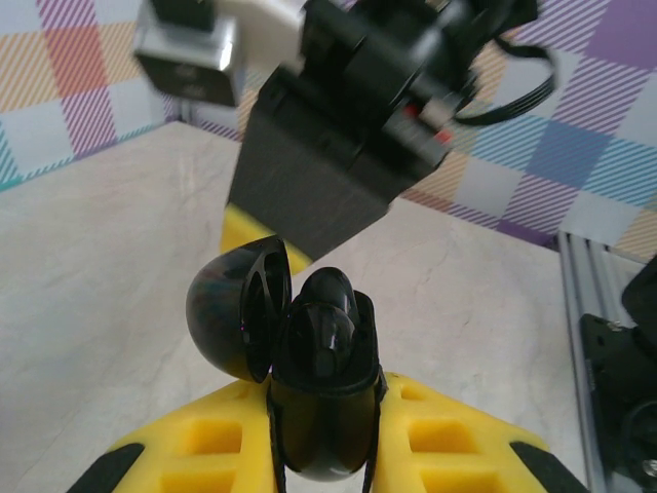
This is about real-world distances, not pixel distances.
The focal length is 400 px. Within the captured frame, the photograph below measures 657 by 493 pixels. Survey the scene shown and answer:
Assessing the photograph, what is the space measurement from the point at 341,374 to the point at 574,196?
694mm

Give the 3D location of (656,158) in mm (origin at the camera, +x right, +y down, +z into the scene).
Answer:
(472, -126, 565)

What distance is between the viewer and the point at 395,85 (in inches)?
4.94

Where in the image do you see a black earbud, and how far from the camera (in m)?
(326, 309), 0.072 m

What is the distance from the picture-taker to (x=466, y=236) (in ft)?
1.978

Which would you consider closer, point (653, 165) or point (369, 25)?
point (369, 25)

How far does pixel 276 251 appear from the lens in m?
0.092

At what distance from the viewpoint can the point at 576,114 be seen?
1.888 ft

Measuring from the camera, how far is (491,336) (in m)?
0.444

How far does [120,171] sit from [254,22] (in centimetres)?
51.6

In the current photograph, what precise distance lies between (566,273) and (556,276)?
0.075ft

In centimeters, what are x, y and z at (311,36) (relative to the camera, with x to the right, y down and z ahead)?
(-0.4, -6.9, 13.2)

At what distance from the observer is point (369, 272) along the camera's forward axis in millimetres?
499

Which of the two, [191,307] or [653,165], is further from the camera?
[653,165]

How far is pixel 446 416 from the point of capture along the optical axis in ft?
0.222

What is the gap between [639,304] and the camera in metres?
0.352

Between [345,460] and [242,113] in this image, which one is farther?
[242,113]

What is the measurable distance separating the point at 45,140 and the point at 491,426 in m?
0.691
